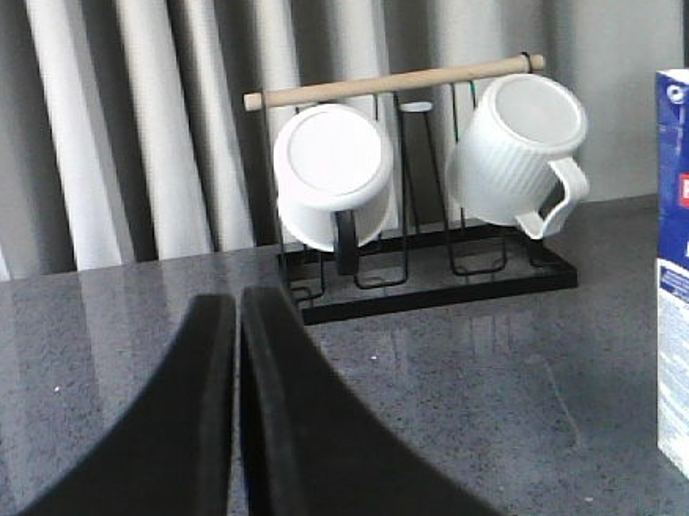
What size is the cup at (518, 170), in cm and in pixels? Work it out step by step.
Actual size: about 11.6 cm
Edges: (490, 222), (565, 89)
Apparent size = sqrt((565 - 490)^2 + (222 - 89)^2) = 153 px
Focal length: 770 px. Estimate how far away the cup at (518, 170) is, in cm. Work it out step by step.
Depth = focal length * actual size / apparent size = 770 * 11.6 / 153 = 58.4 cm
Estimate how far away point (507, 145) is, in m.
0.555
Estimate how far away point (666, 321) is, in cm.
38.2
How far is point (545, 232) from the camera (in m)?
0.575
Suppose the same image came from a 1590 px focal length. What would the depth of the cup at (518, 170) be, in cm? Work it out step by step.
Depth = focal length * actual size / apparent size = 1590 * 11.6 / 153 = 120.5 cm
